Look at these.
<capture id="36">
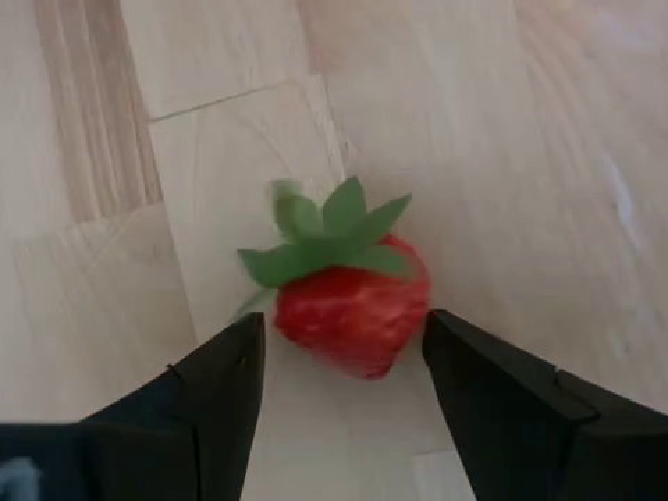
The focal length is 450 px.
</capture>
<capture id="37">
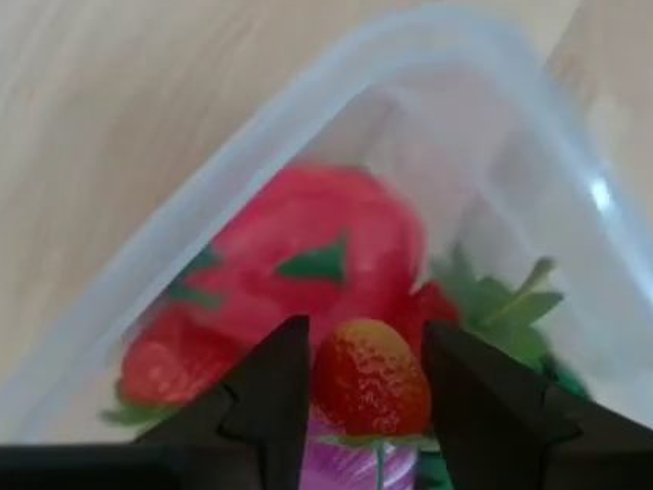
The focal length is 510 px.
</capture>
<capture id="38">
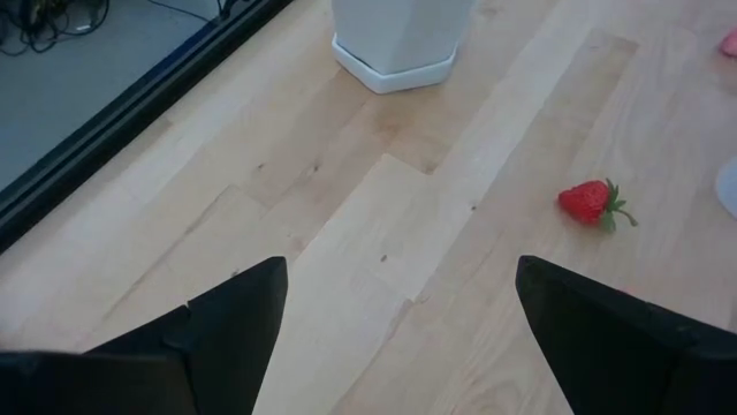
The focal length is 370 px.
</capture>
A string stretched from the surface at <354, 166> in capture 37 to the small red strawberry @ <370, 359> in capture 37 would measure 8.1 centimeters.
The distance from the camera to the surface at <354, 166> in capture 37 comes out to 16.7 centimeters.
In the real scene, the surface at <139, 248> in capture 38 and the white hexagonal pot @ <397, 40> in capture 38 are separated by 27.2 centimeters, point to point.
